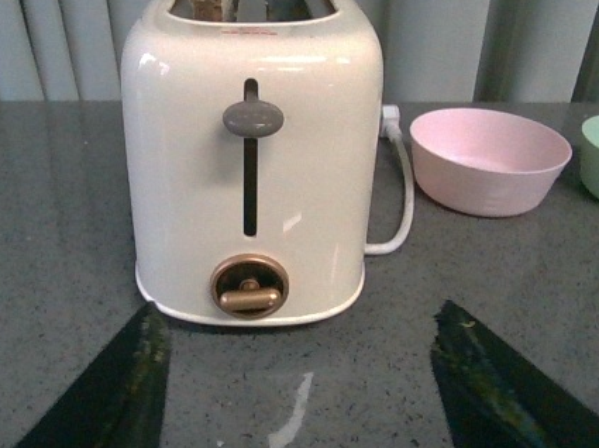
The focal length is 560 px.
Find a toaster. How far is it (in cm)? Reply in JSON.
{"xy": [252, 112], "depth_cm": 21.7}
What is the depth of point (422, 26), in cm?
58.2
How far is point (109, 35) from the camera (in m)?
0.588
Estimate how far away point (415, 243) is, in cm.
38.5
